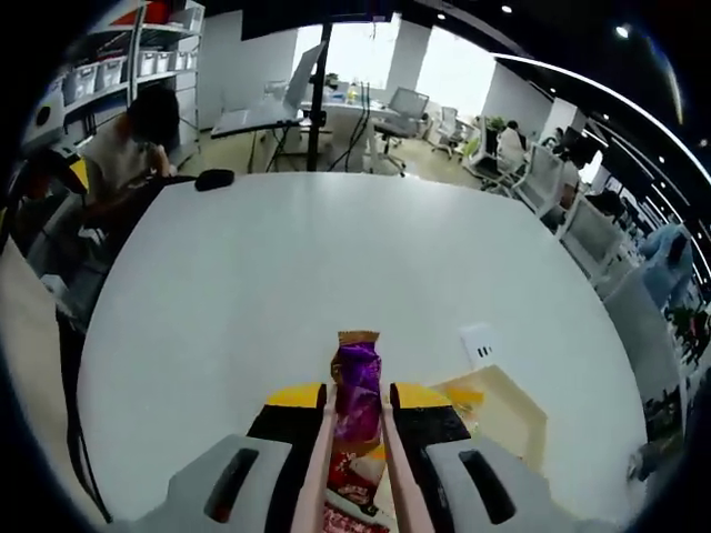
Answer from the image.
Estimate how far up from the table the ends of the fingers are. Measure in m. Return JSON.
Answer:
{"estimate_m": 0.117}
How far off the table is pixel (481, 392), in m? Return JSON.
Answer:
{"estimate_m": 0.021}
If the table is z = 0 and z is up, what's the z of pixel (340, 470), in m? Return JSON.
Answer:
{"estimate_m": 0.022}
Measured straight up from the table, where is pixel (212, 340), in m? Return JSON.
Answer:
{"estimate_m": 0.000}
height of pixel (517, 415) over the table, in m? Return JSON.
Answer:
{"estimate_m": 0.017}
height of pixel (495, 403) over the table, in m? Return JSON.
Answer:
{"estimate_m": 0.018}
